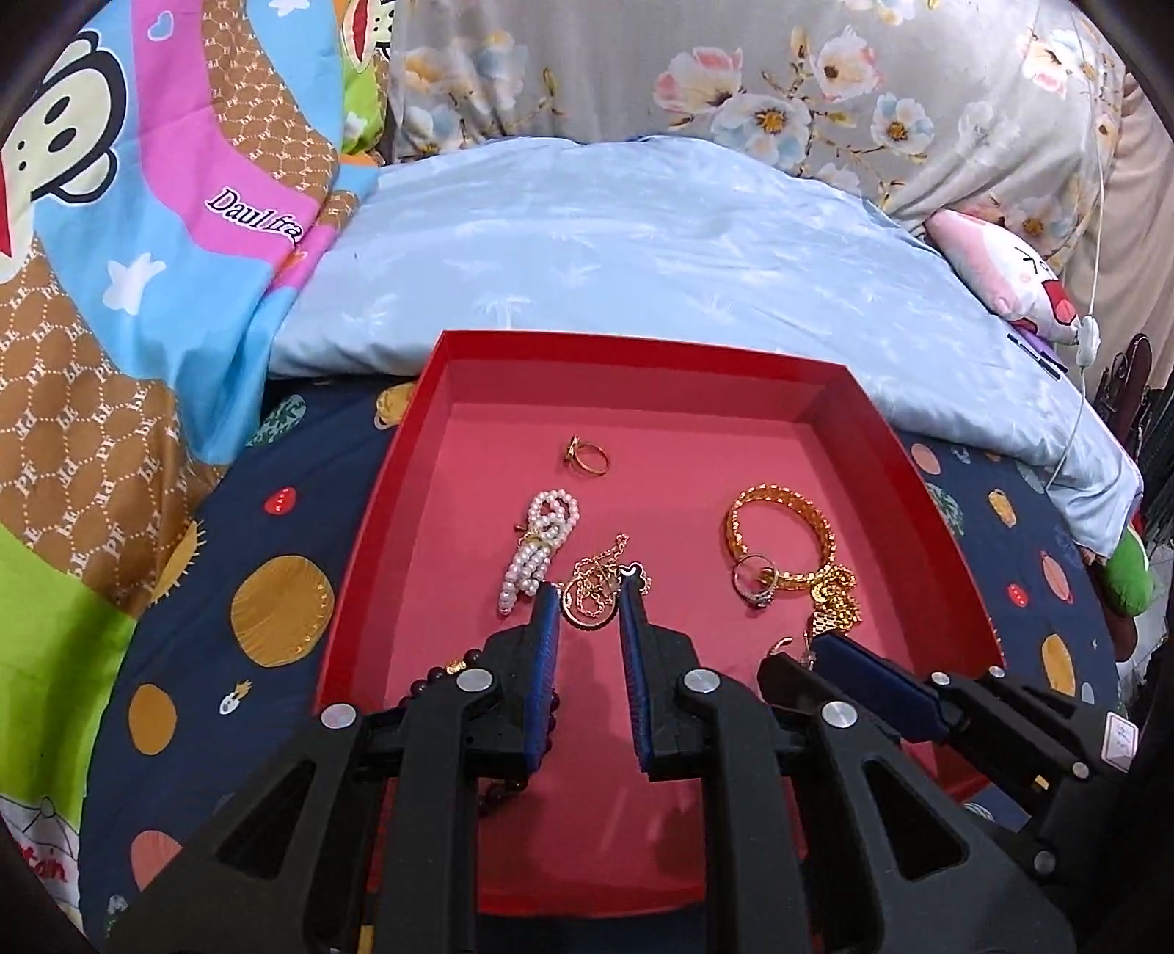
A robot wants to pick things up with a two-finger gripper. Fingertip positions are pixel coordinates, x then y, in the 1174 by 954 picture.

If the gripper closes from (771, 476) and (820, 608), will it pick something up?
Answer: Yes

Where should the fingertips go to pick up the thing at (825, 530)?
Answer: [[715, 492], [846, 584]]

